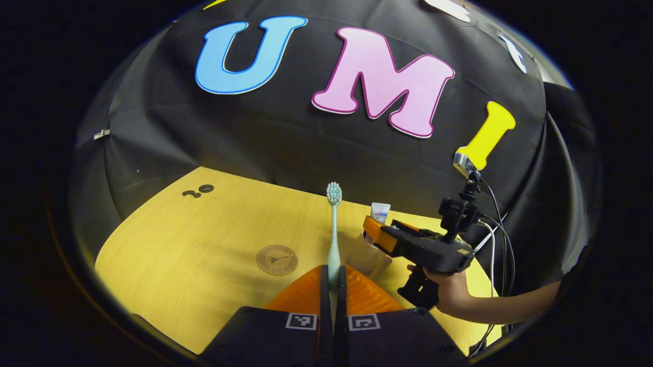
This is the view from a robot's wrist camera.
the coaster at (277, 259) camera range: 33 cm
point (437, 175) distance from the coaster at (277, 259): 57 cm
point (376, 90) depth estimate: 39 cm
point (267, 243) depth estimate: 37 cm
camera range to point (349, 85): 39 cm
